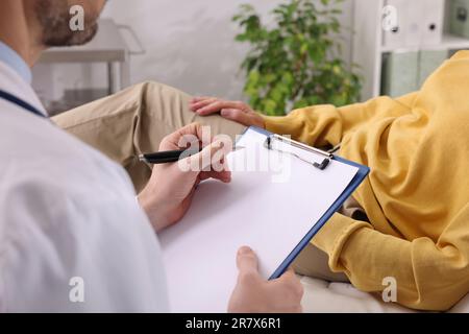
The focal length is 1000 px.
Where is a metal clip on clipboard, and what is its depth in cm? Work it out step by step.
Position in the image: (300, 146)
Endpoints: (267, 139), (329, 162)
Size in pixels = sqrt((329 - 267)^2 + (162 - 139)^2) = 66 px
Actual size: about 9.3 cm
Distance from the camera = focal length * actual size / size in pixels = 1000 * 9.3 / 66 = 140.9 cm
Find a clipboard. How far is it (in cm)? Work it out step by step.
Position in the image: (250, 225)
Endpoints: (169, 284), (342, 159)
Size in pixels = sqrt((342 - 169)^2 + (284 - 159)^2) = 213 px
Actual size: about 27.3 cm
Distance from the camera = focal length * actual size / size in pixels = 1000 * 27.3 / 213 = 128.2 cm
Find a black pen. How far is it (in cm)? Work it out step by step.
Position in the image: (171, 156)
Endpoints: (140, 160), (243, 147)
Size in pixels = sqrt((243 - 140)^2 + (160 - 147)^2) = 104 px
Actual size: about 14.0 cm
Distance from the camera = focal length * actual size / size in pixels = 1000 * 14.0 / 104 = 134.6 cm
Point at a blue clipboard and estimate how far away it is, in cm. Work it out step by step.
Position in the image: (326, 215)
Endpoints: (274, 279), (346, 160)
Size in pixels = sqrt((346 - 274)^2 + (279 - 160)^2) = 139 px
Actual size: about 17.4 cm
Distance from the camera = focal length * actual size / size in pixels = 1000 * 17.4 / 139 = 125.2 cm
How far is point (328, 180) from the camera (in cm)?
129.1
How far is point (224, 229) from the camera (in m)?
1.298
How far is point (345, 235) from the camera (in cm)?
140.5
